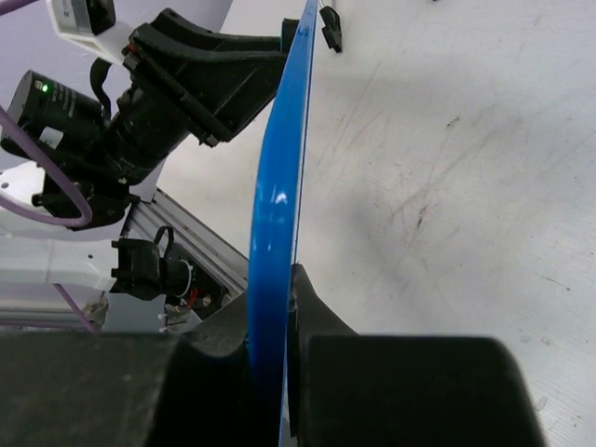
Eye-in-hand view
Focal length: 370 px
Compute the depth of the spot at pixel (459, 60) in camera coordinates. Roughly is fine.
I'd estimate 416 millimetres.
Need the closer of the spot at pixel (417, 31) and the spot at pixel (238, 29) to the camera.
The closer one is the spot at pixel (417, 31).
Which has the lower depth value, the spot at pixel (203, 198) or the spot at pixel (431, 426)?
It's the spot at pixel (431, 426).
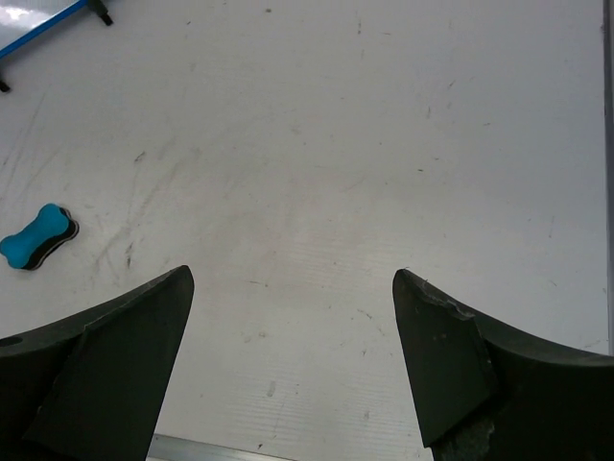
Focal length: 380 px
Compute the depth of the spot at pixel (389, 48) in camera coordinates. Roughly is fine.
I'd estimate 435 millimetres.
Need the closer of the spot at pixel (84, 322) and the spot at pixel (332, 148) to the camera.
The closer one is the spot at pixel (84, 322).
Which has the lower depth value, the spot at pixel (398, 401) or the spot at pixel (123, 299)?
It's the spot at pixel (123, 299).
